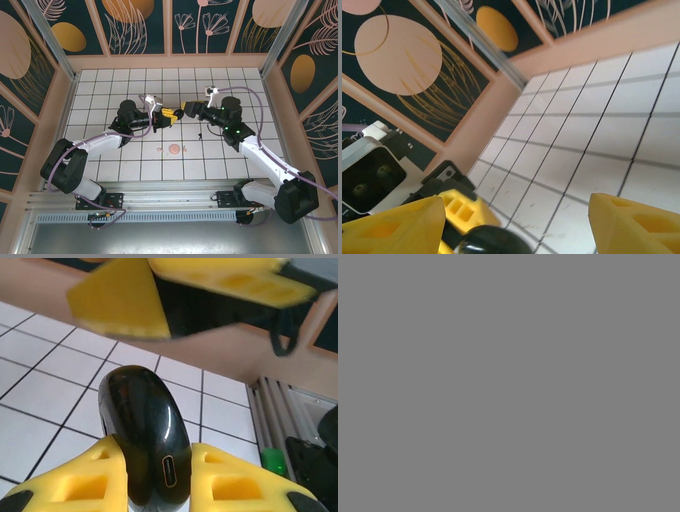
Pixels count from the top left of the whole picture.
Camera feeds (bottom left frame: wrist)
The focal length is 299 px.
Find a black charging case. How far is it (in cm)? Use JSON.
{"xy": [142, 440], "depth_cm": 7.8}
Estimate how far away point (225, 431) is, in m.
0.504
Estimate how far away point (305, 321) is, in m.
0.653
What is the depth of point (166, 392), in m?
0.090
